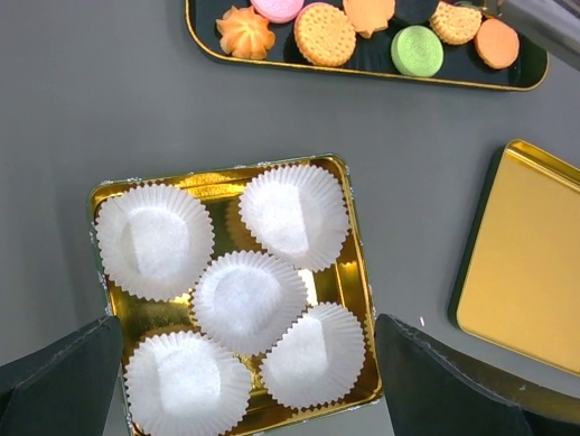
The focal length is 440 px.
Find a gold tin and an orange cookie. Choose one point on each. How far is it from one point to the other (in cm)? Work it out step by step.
Gold tin: at (525, 297), depth ≈ 38.3 cm
Orange cookie: at (496, 39), depth ≈ 37.6 cm
Difference across the image ≈ 22.6 cm
Depth difference = 38.3 - 37.6 = 0.7 cm
Straight-line distance = √(difference across the image² + depth difference²) = √(22.6² + 0.7²) = 22.6 cm
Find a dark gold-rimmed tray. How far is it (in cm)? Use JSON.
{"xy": [464, 67], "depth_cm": 37.6}
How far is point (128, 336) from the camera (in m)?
0.287
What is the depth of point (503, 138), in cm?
38.5
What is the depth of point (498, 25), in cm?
37.8
